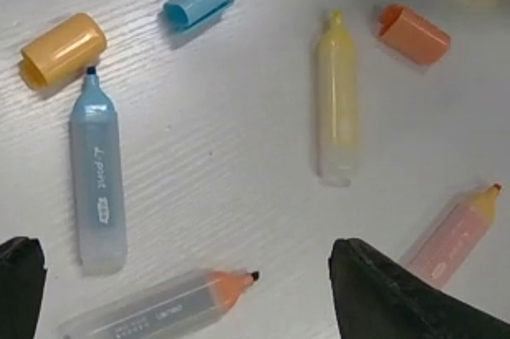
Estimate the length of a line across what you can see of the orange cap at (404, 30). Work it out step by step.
True span ≈ 4.5 cm
Edges: (381, 15), (441, 55)
Span in pixels = √((441 - 381)² + (55 - 15)²) = 72 px
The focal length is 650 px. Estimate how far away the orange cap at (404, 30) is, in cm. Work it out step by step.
Distance from the camera = focal length × true span / span in pixels = 650 × 4.5 / 72 = 40.6 cm
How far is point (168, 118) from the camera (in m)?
0.353
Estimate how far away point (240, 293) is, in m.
0.340
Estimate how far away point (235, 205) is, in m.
0.357
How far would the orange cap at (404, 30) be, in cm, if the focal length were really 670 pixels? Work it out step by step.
Distance from the camera = focal length × true span / span in pixels = 670 × 4.5 / 72 = 41.9 cm
